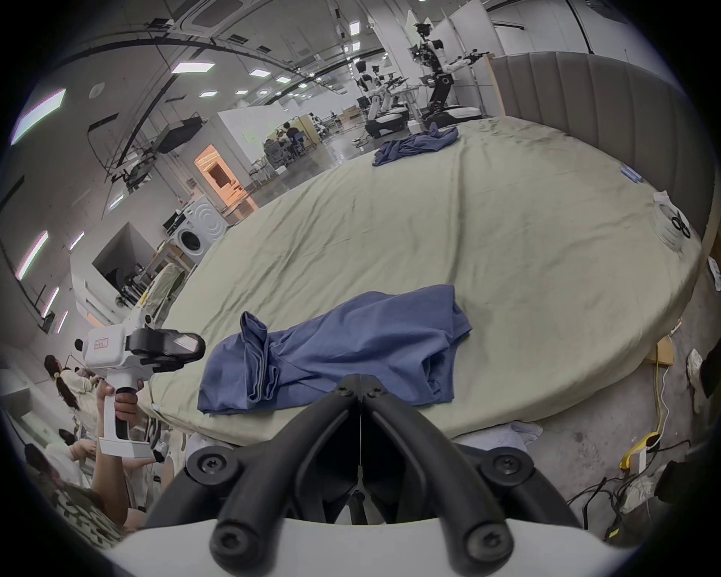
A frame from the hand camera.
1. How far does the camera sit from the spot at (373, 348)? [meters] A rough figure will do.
0.22 m
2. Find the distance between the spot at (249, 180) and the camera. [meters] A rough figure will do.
6.13 m
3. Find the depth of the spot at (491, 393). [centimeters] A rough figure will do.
17 cm
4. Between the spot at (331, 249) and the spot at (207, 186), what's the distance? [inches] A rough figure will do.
336 in
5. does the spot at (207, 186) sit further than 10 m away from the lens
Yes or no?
no
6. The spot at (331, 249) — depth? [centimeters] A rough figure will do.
44 cm
